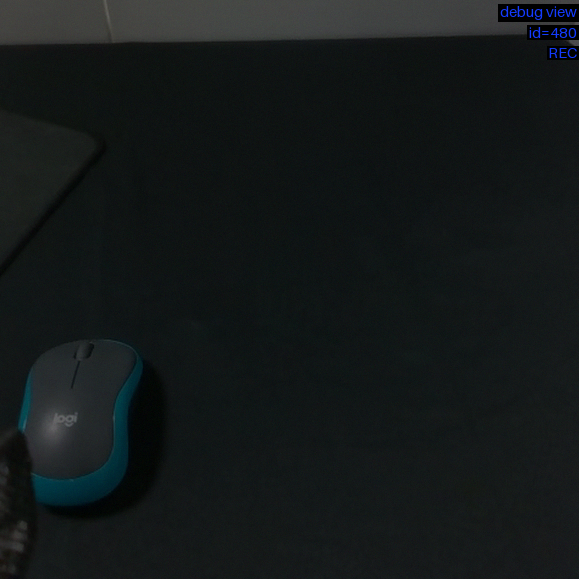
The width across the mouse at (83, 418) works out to 0.055m.
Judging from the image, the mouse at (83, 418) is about 0.088m long.
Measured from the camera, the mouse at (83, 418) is 0.365m away.
